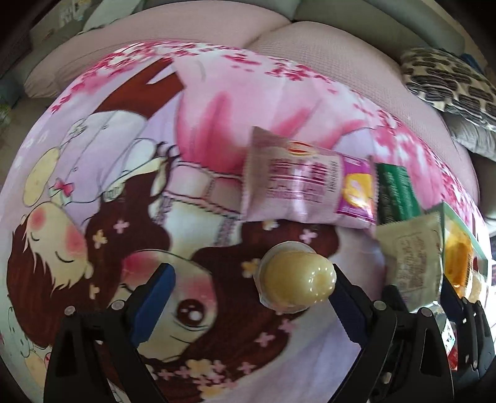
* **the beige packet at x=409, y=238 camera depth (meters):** 0.102
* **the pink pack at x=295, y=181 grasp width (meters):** 0.047
